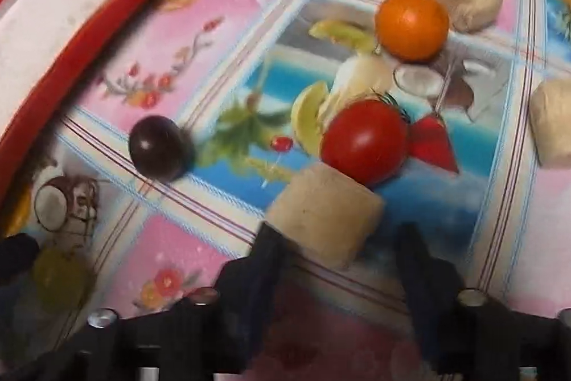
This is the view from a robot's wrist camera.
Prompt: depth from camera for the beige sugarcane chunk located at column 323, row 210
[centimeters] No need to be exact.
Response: 10 cm

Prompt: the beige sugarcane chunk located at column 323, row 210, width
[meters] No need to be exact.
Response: 0.03 m

